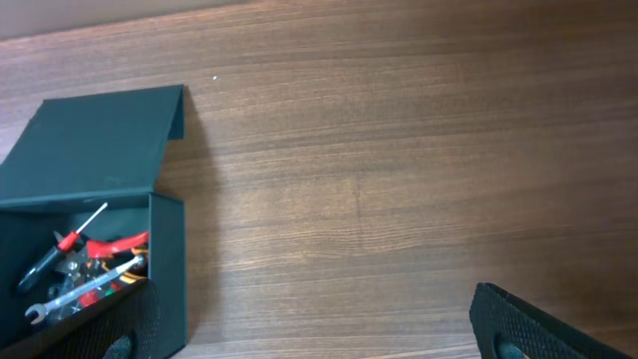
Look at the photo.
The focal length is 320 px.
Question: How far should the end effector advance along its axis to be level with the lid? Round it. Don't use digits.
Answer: Twenty-nine centimetres

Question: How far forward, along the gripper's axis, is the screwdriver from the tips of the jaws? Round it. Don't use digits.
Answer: Twenty-five centimetres

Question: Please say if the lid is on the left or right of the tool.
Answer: Left

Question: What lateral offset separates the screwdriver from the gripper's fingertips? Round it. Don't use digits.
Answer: Left: thirty-two centimetres

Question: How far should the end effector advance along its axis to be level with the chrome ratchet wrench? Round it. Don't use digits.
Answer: Seventeen centimetres

